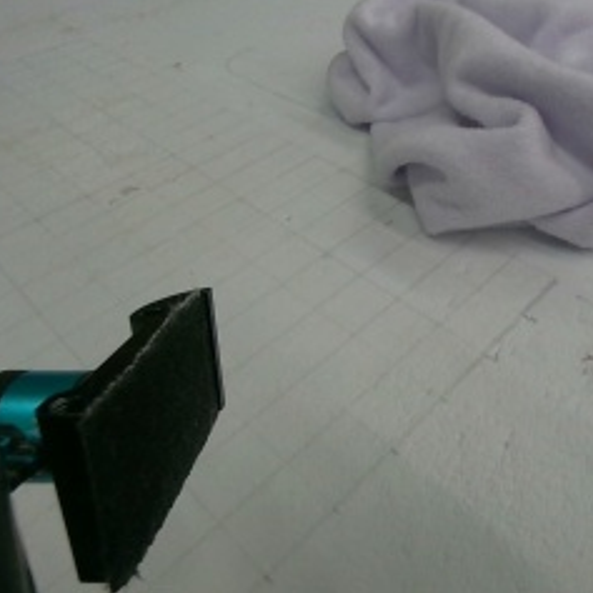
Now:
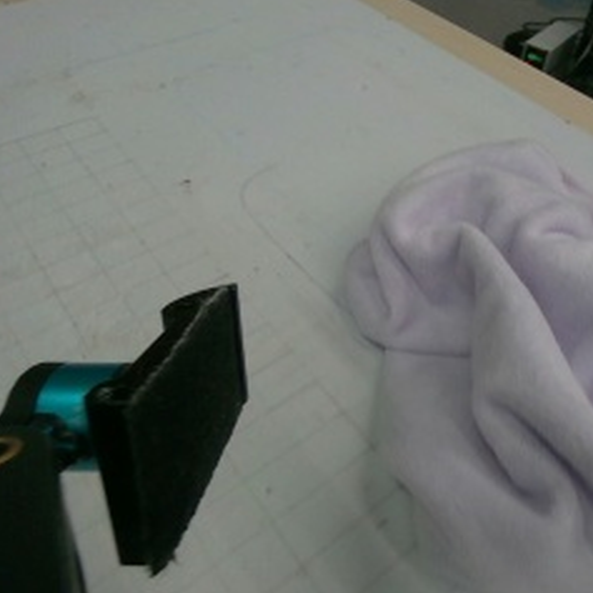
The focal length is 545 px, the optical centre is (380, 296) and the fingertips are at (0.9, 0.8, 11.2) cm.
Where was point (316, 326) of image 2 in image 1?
[309, 127]
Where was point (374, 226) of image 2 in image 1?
[346, 26]
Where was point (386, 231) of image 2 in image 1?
[356, 24]
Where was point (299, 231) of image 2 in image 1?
[282, 79]
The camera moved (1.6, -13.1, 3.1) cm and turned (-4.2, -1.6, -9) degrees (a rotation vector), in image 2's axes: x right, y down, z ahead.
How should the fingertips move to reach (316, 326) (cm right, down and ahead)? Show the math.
Match in image 1: (309, 127)
Lens distortion: small
With the camera's turn undone = (309, 127) rotated by (4.2, 1.6, 9) degrees = (354, 75)
Shift in y = 75 − 326 = -251 px
Pixels from centre = 75 − 296 = -221 px
Depth = (focal length × move down − pixels from centre × move ahead) ÷ shift = (545 × (-13.1) − (-221) × 3.1) ÷ (-251) = (-7139.5 − (-685.1)) ÷ (-251) = -6454.4 ÷ (-251) = 25.7 cm
Right of the camera = (x − centre x) × depth ÷ focal length = (316 − 380) × 25.7 ÷ 545 = -3.0 cm
Down from the camera = (y − centre y) × depth ÷ focal length = (326 − 296) × 25.7 ÷ 545 = 1.4 cm
Offset = (right, down, depth) − fingertips = (-3.0, 1.4, 25.7) − (0.9, 0.8, 11.2) = (-3.9, 0.6, 14.5) cm
Would the fingertips close on that exact spot? no
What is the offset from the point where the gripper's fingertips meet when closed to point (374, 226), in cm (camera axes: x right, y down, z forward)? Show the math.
Match in image 1: (346, 26)
Lens distortion: small
With the camera's turn undone = (346, 26) rotated by (4.2, 1.6, 9) degrees = (408, -26)
Shift in y = -26 − 226 = -252 px
Pixels from centre = -26 − 296 = -322 px
Depth = (focal length × move down − pixels from centre × move ahead) ÷ shift = (545 × (-13.1) − (-322) × 3.1) ÷ (-252) = (-7139.5 − (-998.2)) ÷ (-252) = -6141.3 ÷ (-252) = 24.4 cm
Right of the camera = (x − centre x) × depth ÷ focal length = (374 − 380) × 24.4 ÷ 545 = -0.3 cm
Down from the camera = (y − centre y) × depth ÷ focal length = (226 − 296) × 24.4 ÷ 545 = -3.1 cm
Offset = (right, down, depth) − fingertips = (-0.3, -3.1, 24.4) − (0.9, 0.8, 11.2) = (-1.2, -3.9, 13.2) cm
Would the fingertips close on that exact spot? no
